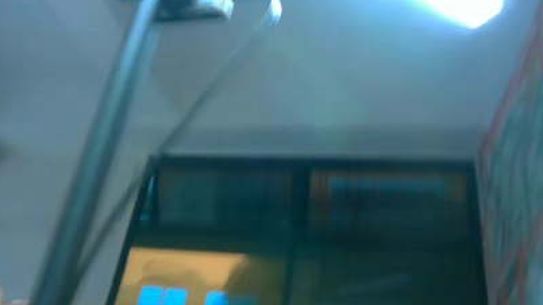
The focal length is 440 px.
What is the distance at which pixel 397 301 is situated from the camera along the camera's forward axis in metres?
2.75

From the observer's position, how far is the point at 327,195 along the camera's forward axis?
3231 mm

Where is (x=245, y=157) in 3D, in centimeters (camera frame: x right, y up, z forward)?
(-20.8, -4.2, 357.4)

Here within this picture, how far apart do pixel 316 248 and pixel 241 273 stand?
56.2cm

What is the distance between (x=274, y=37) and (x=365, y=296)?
5.691 feet

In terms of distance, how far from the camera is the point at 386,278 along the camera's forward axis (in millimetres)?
2836

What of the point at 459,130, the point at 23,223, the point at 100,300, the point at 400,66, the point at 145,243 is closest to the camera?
the point at 400,66

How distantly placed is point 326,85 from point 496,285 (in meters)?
1.55

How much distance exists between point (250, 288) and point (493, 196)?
1691mm

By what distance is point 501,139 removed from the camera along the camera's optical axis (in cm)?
247.7

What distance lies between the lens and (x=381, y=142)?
306.6 centimetres

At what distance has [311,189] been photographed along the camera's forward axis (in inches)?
129.41

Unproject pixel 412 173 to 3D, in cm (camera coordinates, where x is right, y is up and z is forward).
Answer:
(103.5, -15.4, 316.2)

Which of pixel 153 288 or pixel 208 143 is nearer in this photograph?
pixel 153 288

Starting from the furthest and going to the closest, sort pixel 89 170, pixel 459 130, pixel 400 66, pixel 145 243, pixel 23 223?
pixel 23 223
pixel 145 243
pixel 459 130
pixel 400 66
pixel 89 170

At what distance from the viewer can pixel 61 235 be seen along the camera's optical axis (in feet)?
0.86

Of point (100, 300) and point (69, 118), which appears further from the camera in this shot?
point (69, 118)

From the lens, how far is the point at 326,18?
238.8cm

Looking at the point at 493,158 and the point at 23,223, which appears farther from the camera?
the point at 23,223

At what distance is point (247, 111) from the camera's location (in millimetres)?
3137

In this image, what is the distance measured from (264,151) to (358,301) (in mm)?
1336

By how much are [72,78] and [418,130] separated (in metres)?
2.57

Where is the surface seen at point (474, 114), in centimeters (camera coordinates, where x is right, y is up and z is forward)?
(125.8, 23.7, 266.9)
